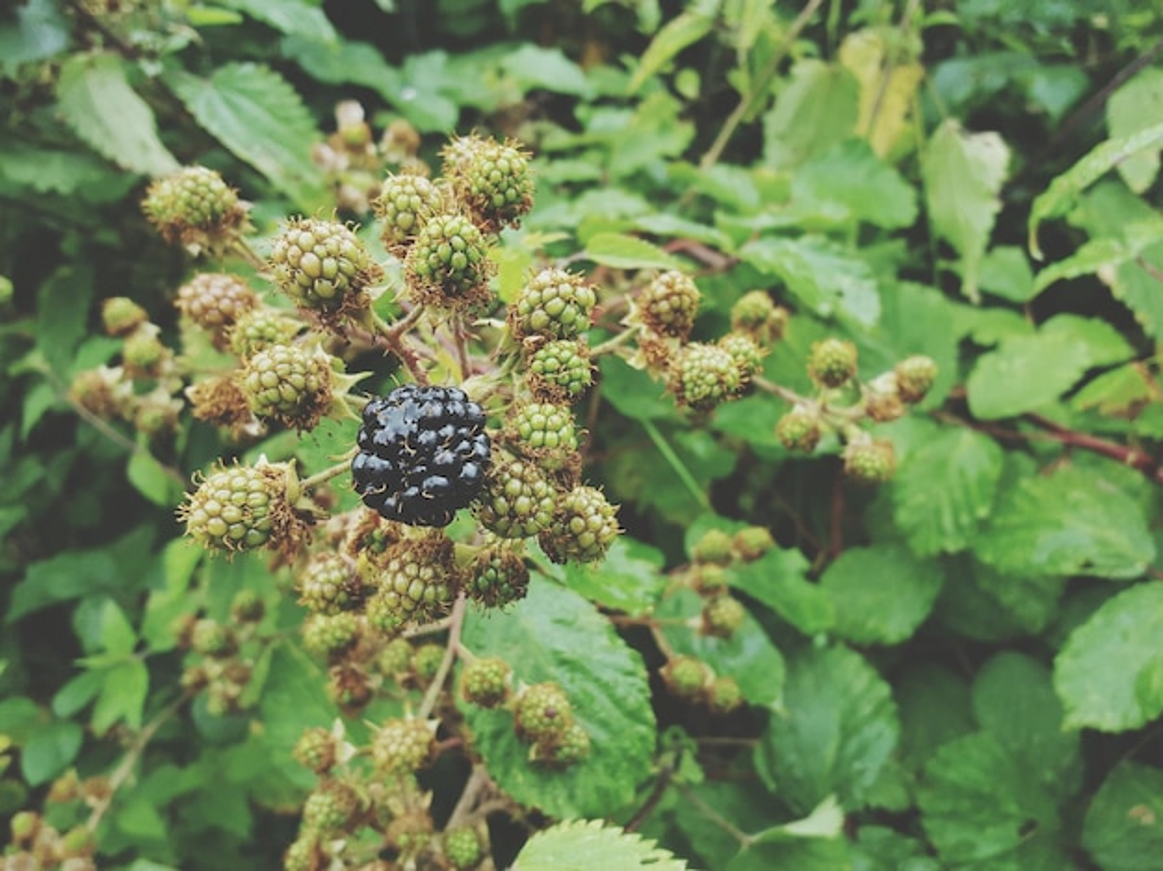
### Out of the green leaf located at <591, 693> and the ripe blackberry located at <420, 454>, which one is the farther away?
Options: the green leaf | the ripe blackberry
the green leaf

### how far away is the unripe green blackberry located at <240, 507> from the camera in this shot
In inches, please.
6 inches.

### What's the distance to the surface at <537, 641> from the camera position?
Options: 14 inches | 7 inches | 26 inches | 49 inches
7 inches

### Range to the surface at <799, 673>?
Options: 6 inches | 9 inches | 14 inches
9 inches

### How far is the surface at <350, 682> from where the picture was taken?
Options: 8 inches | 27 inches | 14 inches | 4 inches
8 inches

